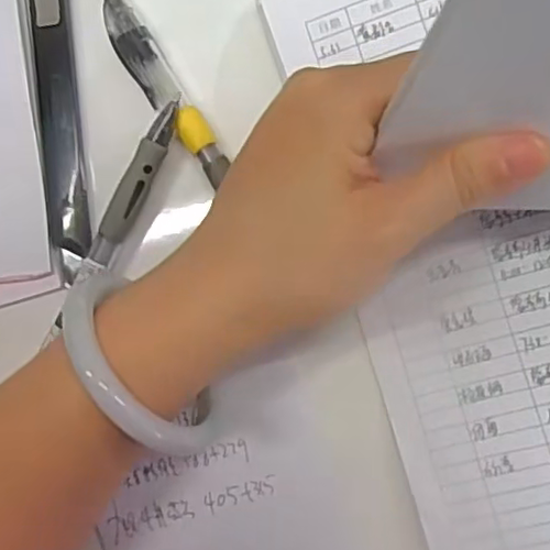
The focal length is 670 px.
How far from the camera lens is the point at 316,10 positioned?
24.5 cm

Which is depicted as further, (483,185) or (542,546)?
(542,546)

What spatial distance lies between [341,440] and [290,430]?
0.063ft

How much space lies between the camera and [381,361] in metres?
0.250

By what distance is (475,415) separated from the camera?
0.801 feet

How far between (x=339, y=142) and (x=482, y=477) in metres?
0.137

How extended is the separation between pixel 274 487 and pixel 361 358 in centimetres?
6.0

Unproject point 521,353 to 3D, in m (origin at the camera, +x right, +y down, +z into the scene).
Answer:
(0.087, 0.028, 0.243)

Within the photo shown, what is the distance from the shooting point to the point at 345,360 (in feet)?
0.825

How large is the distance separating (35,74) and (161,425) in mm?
150

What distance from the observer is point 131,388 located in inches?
7.73

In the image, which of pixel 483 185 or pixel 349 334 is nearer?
pixel 483 185

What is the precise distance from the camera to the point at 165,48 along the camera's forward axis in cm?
25.7

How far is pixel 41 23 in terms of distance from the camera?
257 mm

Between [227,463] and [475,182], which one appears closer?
[475,182]

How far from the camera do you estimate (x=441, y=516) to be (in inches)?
9.65

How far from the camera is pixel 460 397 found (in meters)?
0.245

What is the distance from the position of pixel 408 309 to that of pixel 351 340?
0.078 ft

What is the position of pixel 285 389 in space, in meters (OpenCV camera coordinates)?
(0.004, 0.043, 0.254)

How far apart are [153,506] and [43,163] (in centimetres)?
14.2

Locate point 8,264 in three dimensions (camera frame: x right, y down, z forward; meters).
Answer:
(-0.128, -0.005, 0.318)
